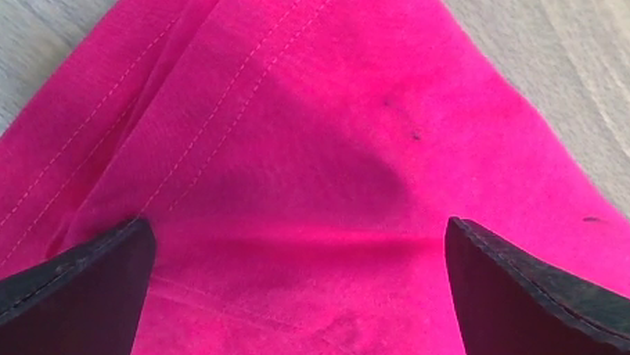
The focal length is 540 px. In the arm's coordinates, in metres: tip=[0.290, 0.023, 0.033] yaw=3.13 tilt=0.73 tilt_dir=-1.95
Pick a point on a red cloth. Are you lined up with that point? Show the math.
Red cloth: pixel (280, 100)
Going straight down, the gripper lands at: (283, 213)
Gap right in the image ≈ 0.000 m
Gap up in the image ≈ 0.034 m
Image right, in the arm's axes = (cos(yaw), sin(yaw)) = (cos(3.13), sin(3.13)) = (-1.000, 0.012)
Image up, in the arm's axes = (-sin(yaw), cos(yaw)) = (-0.012, -1.000)
Move = gap right * image right + gap up * image up = 0.000 * (-1.000, 0.012) + 0.034 * (-0.012, -1.000) = (0.000, -0.034) m
Goal = tip + move = (0.290, 0.023) + (0.000, -0.034) = (0.290, -0.011) m
Distance to move = sqrt(0.000^2 + (-0.034)^2) = 0.034 m
Lined up (within 0.02 m)? 0.034 >= 0.02, so no
